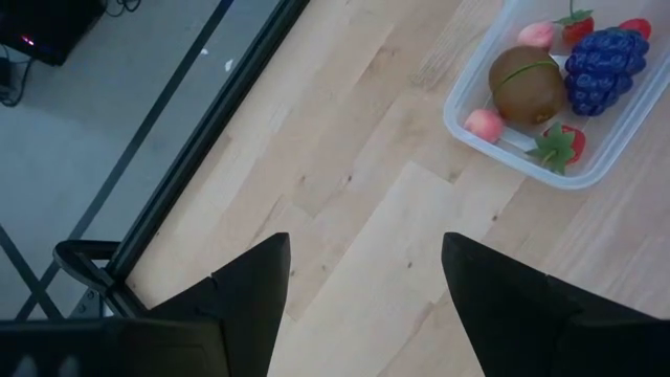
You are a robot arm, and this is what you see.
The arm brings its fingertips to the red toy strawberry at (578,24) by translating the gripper 185 mm right, 90 mm up and 207 mm forward.
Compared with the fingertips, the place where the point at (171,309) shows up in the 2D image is lower.
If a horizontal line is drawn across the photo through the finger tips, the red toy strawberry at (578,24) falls above it.
